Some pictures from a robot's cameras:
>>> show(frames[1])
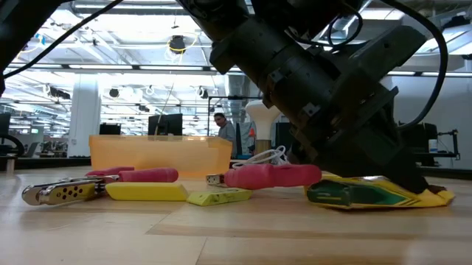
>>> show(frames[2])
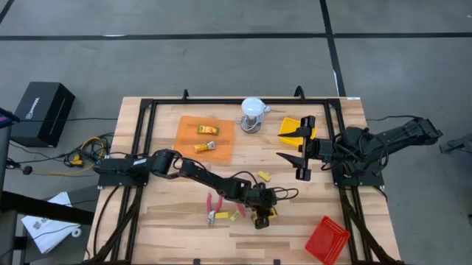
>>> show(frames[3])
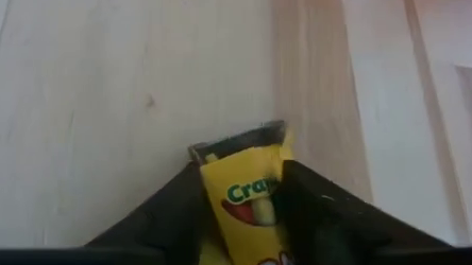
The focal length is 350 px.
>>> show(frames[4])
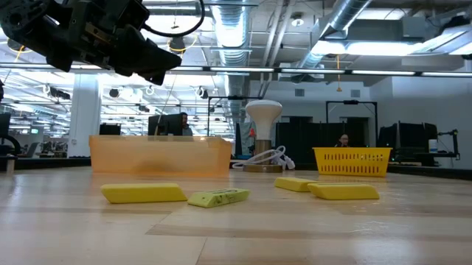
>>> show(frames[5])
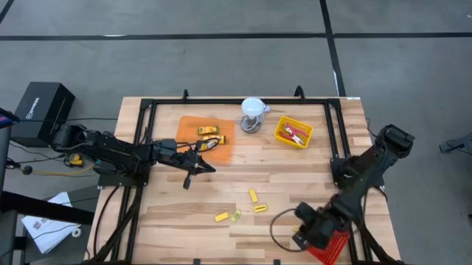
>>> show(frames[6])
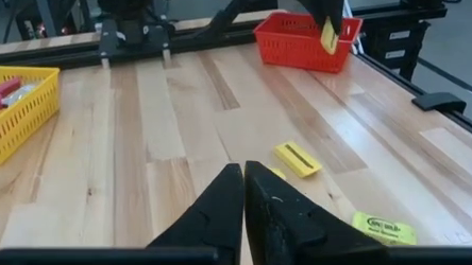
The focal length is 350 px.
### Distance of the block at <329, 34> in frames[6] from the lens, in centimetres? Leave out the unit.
45.5

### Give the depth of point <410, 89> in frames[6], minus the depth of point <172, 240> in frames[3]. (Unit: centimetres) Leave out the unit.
43.3

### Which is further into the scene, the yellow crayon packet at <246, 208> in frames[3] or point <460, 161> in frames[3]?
point <460, 161> in frames[3]

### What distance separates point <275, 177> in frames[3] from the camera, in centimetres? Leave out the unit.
8.8

